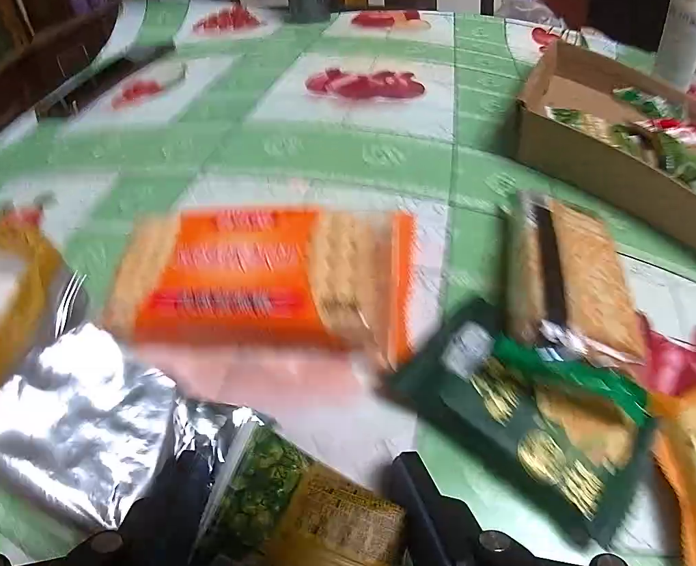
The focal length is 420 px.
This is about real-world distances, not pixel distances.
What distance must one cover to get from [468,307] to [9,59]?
1.379 meters

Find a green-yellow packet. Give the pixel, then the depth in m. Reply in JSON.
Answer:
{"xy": [321, 532], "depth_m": 0.087}

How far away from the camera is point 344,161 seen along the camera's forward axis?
0.222m

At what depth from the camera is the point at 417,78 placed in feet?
0.989

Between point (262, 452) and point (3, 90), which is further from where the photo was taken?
point (3, 90)

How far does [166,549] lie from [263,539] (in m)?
0.025

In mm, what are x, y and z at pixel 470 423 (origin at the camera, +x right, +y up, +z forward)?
(38, -41, 118)

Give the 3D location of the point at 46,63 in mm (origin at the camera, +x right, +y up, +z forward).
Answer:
(-885, 741, 931)

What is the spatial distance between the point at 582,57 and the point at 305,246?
34.4 centimetres

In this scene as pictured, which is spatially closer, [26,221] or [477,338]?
[477,338]

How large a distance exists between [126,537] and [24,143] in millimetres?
388

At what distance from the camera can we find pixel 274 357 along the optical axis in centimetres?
14.6

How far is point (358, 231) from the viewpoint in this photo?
6.18 inches

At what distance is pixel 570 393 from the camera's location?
0.385ft

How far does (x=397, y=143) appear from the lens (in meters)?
0.234

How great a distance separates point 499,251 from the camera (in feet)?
0.587

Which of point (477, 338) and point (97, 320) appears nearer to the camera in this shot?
point (477, 338)

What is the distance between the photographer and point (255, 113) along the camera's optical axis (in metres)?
0.265
